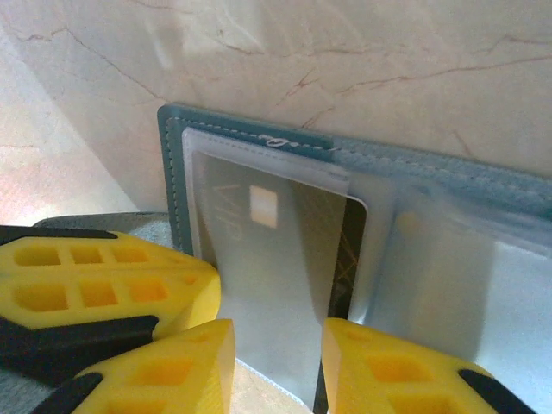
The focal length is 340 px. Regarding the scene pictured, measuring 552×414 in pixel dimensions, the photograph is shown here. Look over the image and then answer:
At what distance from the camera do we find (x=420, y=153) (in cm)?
7.1

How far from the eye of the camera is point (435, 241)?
7.1 centimetres

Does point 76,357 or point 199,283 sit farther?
point 199,283

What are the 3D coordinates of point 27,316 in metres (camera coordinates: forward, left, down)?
(0.069, 0.050, 0.022)

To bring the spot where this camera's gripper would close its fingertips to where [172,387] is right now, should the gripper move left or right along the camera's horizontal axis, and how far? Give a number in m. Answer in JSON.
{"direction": "left", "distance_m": 0.019}

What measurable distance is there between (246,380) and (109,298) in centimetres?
9.3

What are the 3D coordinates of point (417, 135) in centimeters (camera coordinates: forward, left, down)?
(7.0, -3.0, -1.5)

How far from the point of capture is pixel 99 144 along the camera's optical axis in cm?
13.4

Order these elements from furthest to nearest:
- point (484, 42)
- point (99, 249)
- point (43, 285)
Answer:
point (99, 249)
point (43, 285)
point (484, 42)

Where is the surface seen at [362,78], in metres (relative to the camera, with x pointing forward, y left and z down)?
(0.071, -0.019, -0.027)

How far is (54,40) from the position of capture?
12.1cm

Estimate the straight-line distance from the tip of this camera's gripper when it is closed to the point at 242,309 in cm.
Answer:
2.8

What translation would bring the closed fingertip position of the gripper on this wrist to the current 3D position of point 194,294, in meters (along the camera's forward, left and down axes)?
(0.003, 0.023, -0.011)

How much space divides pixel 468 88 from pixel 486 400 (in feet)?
0.176

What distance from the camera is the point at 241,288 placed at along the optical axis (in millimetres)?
114

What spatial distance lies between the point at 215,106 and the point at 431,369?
0.267ft

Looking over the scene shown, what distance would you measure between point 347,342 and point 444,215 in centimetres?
3.4

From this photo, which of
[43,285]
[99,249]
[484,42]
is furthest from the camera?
[99,249]

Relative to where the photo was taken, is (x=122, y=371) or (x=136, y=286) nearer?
(x=122, y=371)

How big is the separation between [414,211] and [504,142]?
2.1 cm

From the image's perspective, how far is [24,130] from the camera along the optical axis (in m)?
0.164

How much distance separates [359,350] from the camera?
0.071 meters

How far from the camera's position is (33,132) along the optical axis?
6.32 inches

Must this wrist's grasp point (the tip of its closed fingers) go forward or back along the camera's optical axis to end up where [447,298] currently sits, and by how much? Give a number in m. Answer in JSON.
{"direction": "back", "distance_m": 0.019}

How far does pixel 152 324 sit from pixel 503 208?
3.07 inches

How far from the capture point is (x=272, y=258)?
100 millimetres
